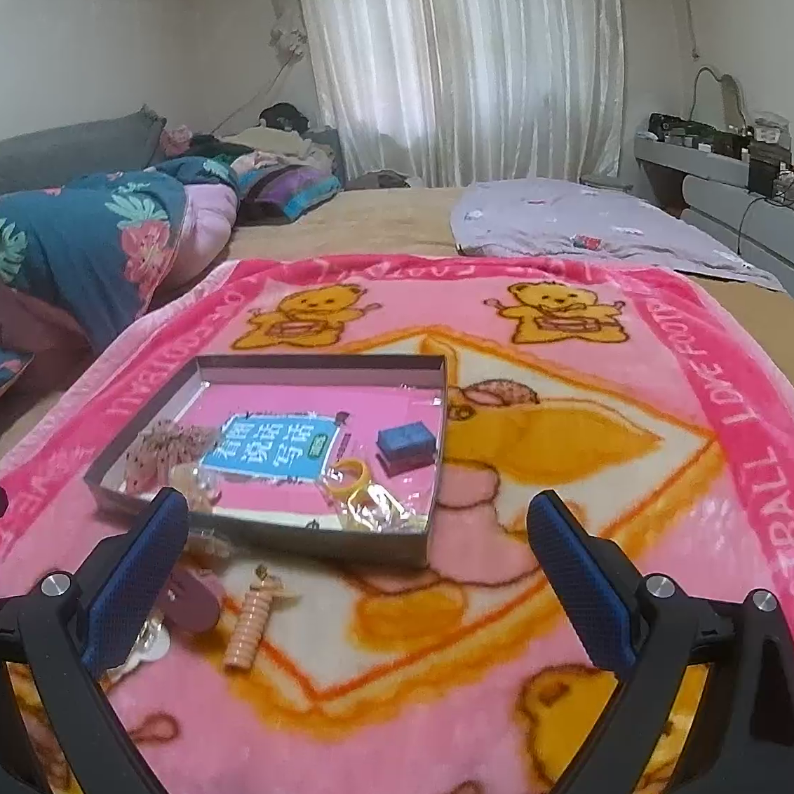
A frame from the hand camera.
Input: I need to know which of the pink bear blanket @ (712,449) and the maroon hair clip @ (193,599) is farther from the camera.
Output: pink bear blanket
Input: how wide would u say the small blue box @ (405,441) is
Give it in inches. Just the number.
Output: 1.9
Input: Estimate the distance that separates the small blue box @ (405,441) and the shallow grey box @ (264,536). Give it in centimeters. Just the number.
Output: 13.6
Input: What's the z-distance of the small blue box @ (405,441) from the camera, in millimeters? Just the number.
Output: 346
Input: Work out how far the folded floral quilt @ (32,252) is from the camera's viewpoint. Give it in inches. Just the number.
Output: 18.7
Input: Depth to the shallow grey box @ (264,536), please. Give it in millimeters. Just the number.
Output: 282
